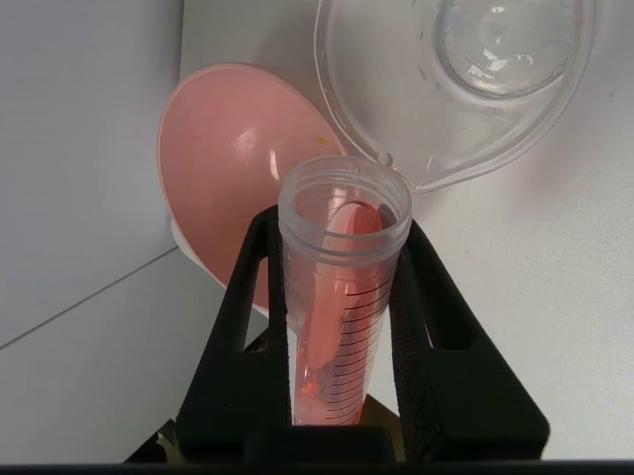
(1) Tell which is farther away: the container at (x=454, y=85) or the pink bowl at (x=223, y=171).
A. the container
B. the pink bowl
Solution: B
(2) Give the depth of point (x=276, y=399) relative to the camera.
A. 12.3 cm
B. 4.0 cm
C. 2.3 cm
D. 7.0 cm
Solution: D
(3) Could you figure out which of point (x=457, y=117) and point (x=454, y=425) is farther away?
A. point (x=457, y=117)
B. point (x=454, y=425)
Solution: A
(4) What's the z-distance of point (x=485, y=45) from the camera?
A. 11.5 cm
B. 21.0 cm
Solution: B
